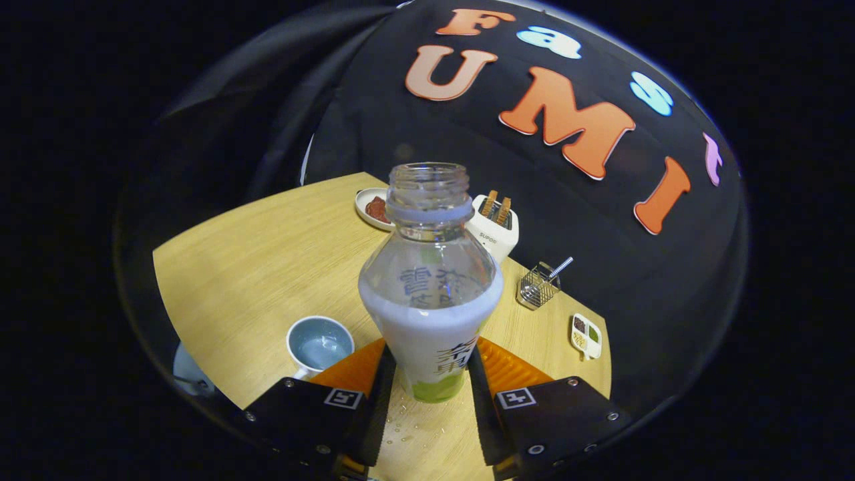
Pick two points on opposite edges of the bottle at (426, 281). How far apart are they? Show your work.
Real size ≈ 5.7 cm
Edge pixels: (363, 304), (492, 258)
Apparent size = √((492 - 363)² + (304 - 258)²) = 137 px
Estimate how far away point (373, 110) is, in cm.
63.7
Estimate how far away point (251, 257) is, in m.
0.327
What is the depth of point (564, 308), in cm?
55.5
